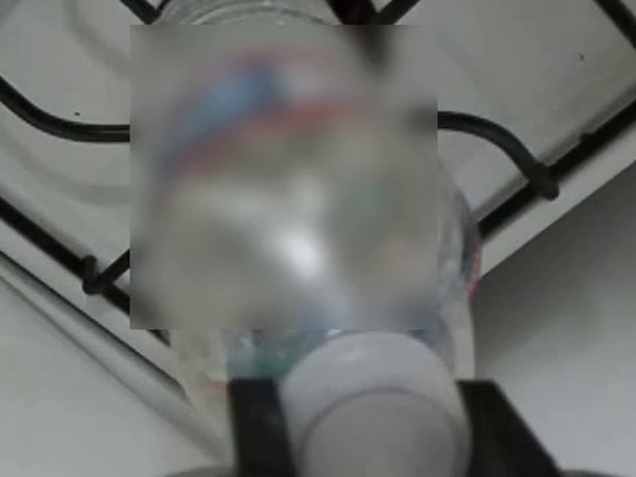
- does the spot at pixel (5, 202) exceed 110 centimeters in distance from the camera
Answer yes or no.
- No
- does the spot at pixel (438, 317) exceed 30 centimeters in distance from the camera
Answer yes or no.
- No
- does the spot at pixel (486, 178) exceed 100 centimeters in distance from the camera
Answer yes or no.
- No
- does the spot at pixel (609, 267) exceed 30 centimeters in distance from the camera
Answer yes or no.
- Yes
